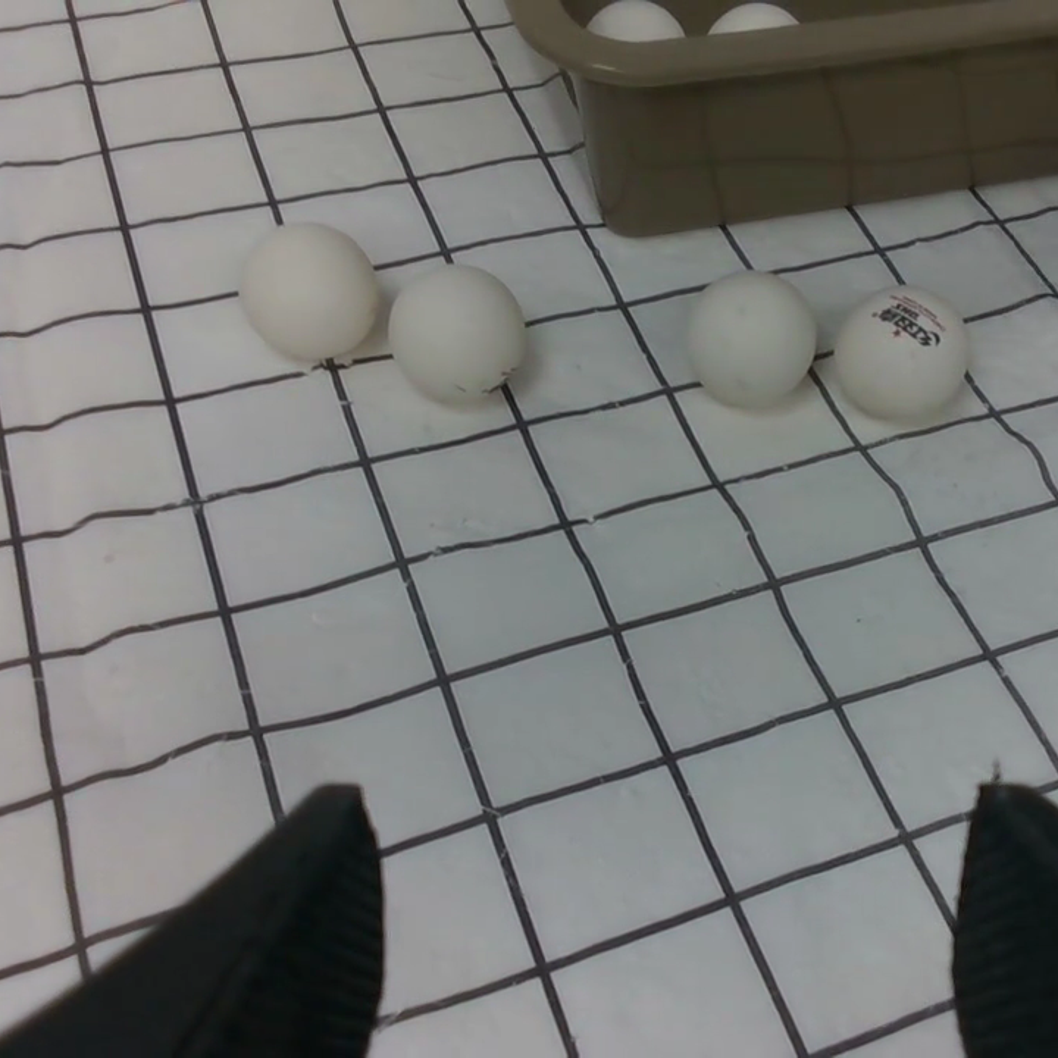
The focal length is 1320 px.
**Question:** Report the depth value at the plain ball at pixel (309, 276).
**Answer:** 393mm

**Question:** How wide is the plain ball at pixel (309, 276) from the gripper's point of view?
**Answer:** 41mm

